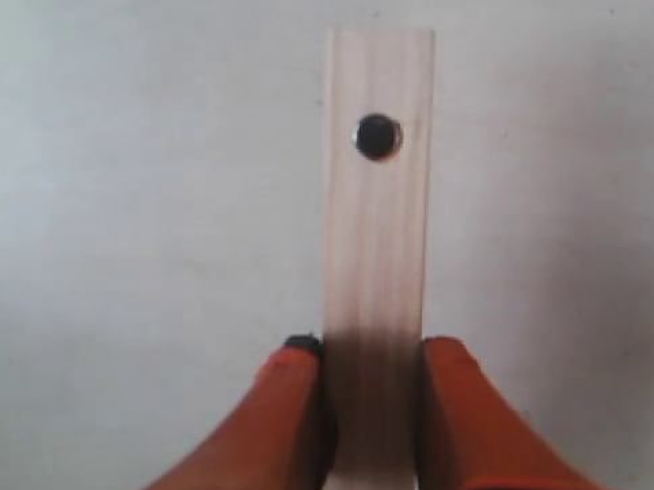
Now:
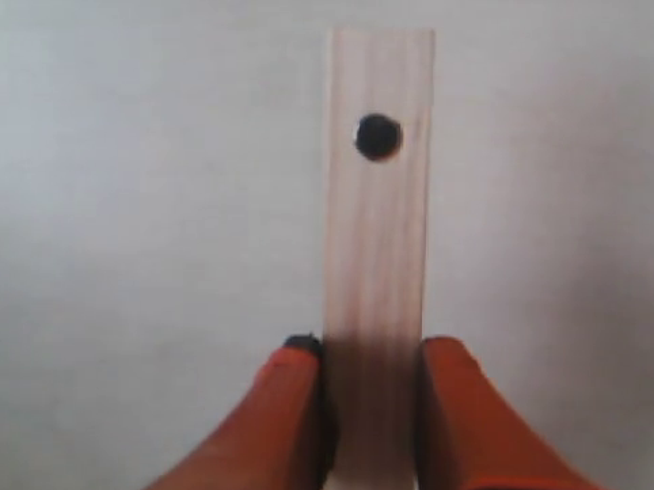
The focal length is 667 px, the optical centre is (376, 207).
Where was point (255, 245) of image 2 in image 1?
[151, 238]
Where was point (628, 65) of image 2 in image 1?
[513, 36]
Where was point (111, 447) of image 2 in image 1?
[23, 449]
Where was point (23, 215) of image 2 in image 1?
out of view
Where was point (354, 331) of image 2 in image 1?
moved
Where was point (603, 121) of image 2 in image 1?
[490, 94]
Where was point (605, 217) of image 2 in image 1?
[499, 192]
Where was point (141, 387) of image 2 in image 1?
[48, 388]
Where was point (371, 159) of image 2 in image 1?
moved
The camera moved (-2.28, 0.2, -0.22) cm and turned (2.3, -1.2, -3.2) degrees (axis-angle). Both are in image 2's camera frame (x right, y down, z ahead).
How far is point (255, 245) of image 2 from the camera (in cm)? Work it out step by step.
Match in image 1: (151, 238)
Lens distortion: small
With the camera's turn undone = (151, 238) rotated by (-2.3, 1.2, 3.2) degrees = (164, 252)
Disparity in x = 164 - 255 = -91 px
Pixels from centre = 164 - 376 = -212 px
Depth = (focal length · move right - pixels from centre · move ahead) / disparity = (667 · (-2.28) - (-212) · (-0.22)) / (-91) = (-1520.76 - 46.64) / (-91) = -1567.4 / (-91) = 17.2 cm
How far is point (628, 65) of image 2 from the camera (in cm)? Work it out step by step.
Match in image 1: (513, 36)
Lens distortion: small
With the camera's turn undone = (513, 36) rotated by (-2.3, 1.2, 3.2) degrees = (535, 72)
Disparity in x = 535 - 628 = -93 px
Pixels from centre = 535 - 376 = 159 px
Depth = (focal length · move right - pixels from centre · move ahead) / disparity = (667 · (-2.28) - 159 · (-0.22)) / (-93) = (-1520.76 - (-34.98)) / (-93) = -1485.78 / (-93) = 16.0 cm
